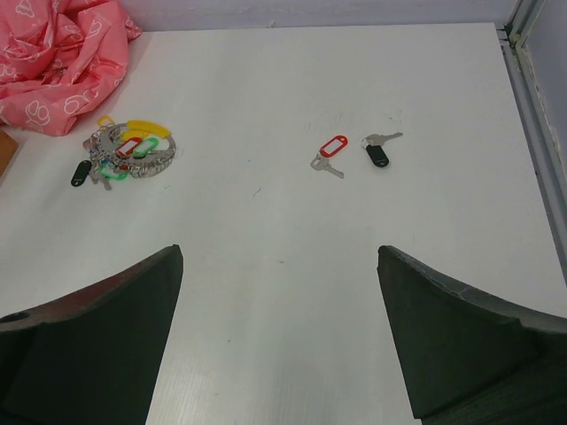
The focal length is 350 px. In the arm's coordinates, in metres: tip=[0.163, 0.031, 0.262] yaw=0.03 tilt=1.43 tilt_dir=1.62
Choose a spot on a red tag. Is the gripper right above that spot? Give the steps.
Red tag: at (331, 148)
Spot straight below the gripper: (310, 352)
Error right in the image: about 0.042 m
Error up in the image: about 0.279 m
Image right, in the arm's axes = (cos(yaw), sin(yaw)) = (cos(0.03), sin(0.03)) = (1.000, 0.030)
Image up, in the arm's axes = (-sin(yaw), cos(yaw)) = (-0.030, 1.000)
Move = error right * image right + error up * image up = 0.042 * (1.000, 0.030) + 0.279 * (-0.030, 1.000) = (0.034, 0.280) m
Goal = tip + move = (0.163, 0.031) + (0.034, 0.280) = (0.197, 0.311) m
Length of the move = sqrt(0.034^2 + 0.280^2) = 0.282 m
Lined up (within 0.02 m)? 0.282 >= 0.02, so no
